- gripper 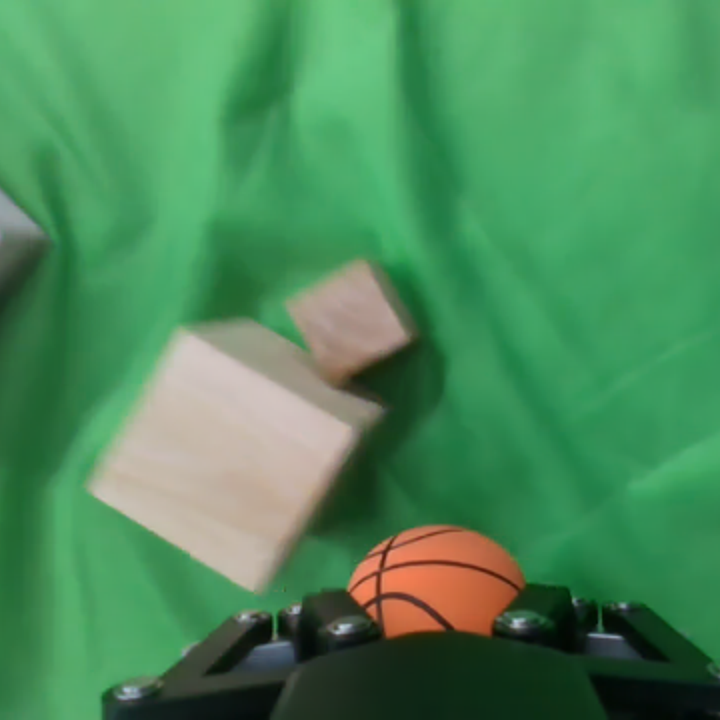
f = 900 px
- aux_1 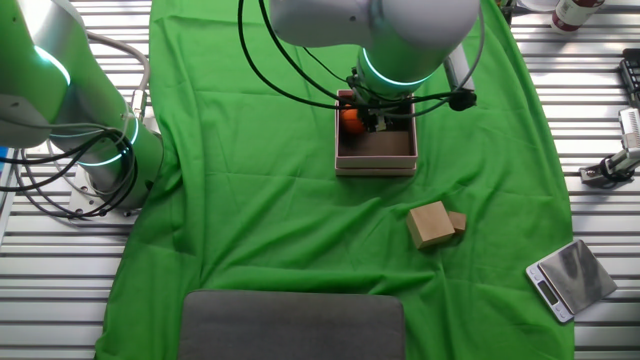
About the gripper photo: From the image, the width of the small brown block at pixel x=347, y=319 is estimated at 3.2cm.
